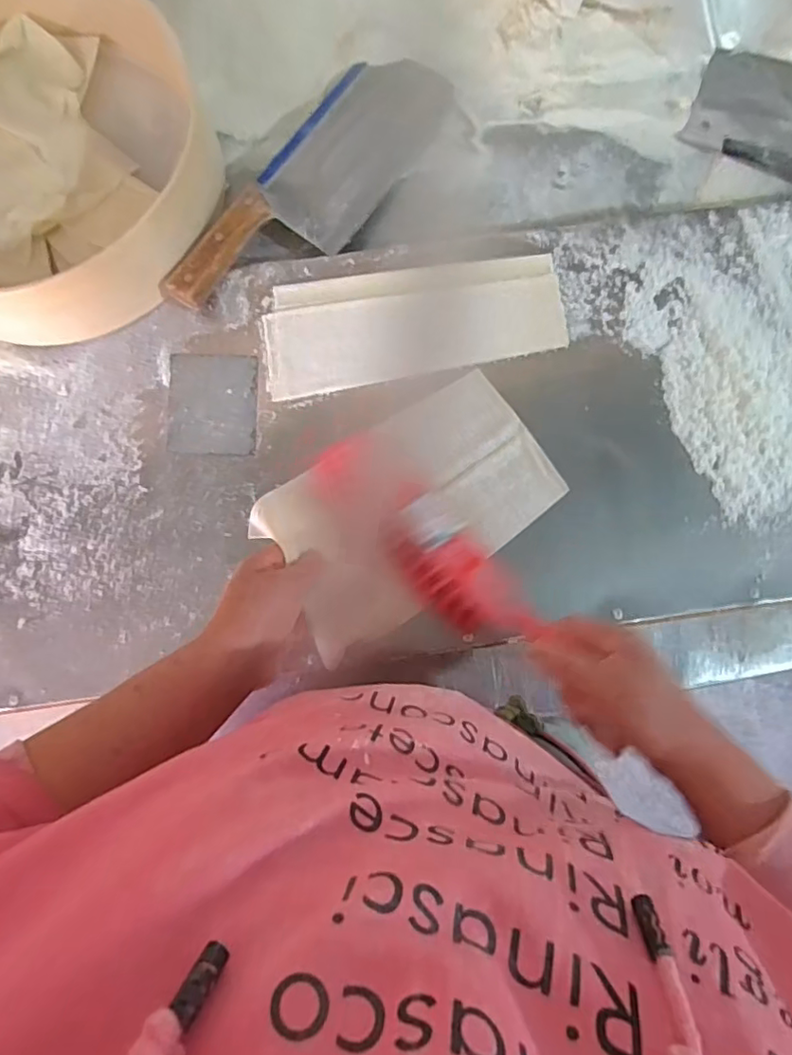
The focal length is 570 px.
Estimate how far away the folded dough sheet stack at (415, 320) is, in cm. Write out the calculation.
Endpoints: (264, 346), (563, 304)
Physical span ≈ 25.7 cm
Span in pixels = √((563 - 264)² + (346 - 304)²) = 302 px
Distance = focal length × physical span / span in pixels = 570 × 25.7 / 302 = 48.5 cm
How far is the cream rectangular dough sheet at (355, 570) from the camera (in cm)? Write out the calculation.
Endpoints: (308, 624), (556, 469)
Physical span ≈ 23.7 cm
Span in pixels = √((556 - 308)² + (624 - 469)²) = 292 px
Distance = focal length × physical span / span in pixels = 570 × 23.7 / 292 = 46.3 cm
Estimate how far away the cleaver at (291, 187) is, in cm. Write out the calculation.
Endpoints: (415, 61), (196, 309)
Physical span ≈ 29.1 cm
Span in pixels = √((415 - 196)² + (309 - 61)²) = 331 px
Distance = focal length × physical span / span in pixels = 570 × 29.1 / 331 = 50.1 cm
